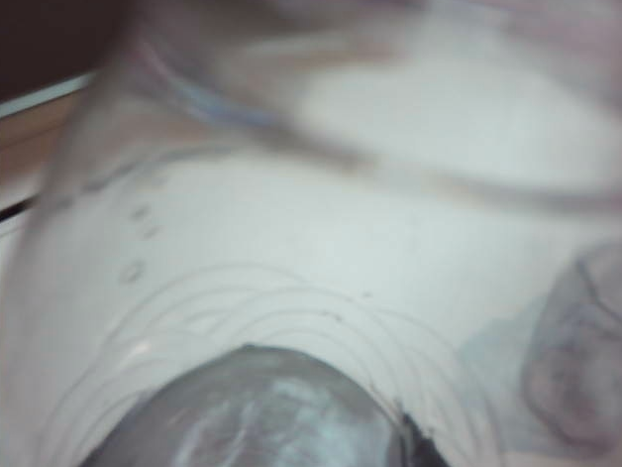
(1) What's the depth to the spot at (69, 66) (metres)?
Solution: 0.423
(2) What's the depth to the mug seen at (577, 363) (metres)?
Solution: 0.253
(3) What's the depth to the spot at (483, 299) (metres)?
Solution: 0.303
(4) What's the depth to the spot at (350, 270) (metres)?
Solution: 0.320
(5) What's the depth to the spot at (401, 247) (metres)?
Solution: 0.334
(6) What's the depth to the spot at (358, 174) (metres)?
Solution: 0.389
